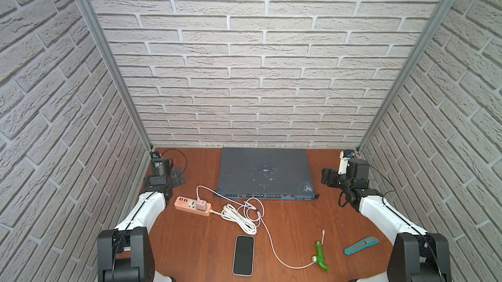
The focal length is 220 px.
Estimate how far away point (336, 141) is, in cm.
123.8
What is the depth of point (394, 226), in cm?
50.4
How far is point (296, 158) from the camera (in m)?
1.13
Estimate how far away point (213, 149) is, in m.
1.23
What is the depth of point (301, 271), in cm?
82.9
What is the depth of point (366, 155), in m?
1.24
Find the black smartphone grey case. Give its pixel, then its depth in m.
(243, 264), 0.836 m
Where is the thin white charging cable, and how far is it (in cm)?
(259, 219), 95.1 cm
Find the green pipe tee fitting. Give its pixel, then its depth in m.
(320, 256), 0.847 m
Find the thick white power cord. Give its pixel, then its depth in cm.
(229, 212), 93.3 cm
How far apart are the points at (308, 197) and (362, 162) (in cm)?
34.8
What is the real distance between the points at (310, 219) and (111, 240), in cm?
76.2
